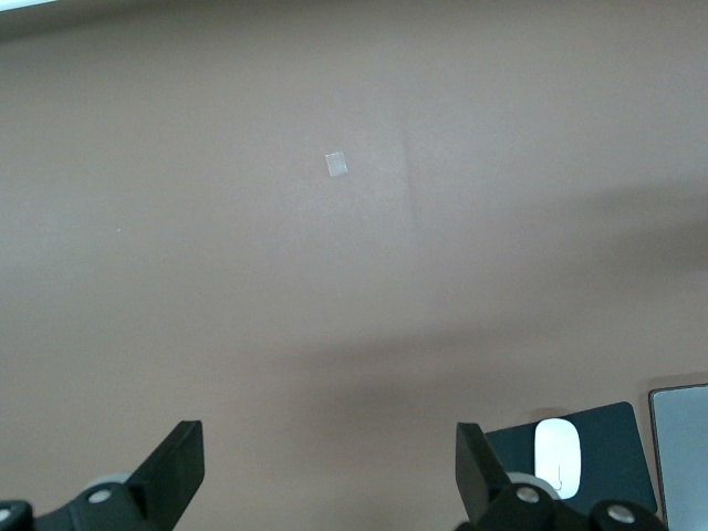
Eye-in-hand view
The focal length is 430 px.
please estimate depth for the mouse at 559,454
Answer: 0.559 metres
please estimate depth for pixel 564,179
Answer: 0.552 metres
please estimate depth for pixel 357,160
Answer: 0.573 metres
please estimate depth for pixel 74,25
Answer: 0.591 metres
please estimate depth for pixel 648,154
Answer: 0.541 metres
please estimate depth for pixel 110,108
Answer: 0.597 metres
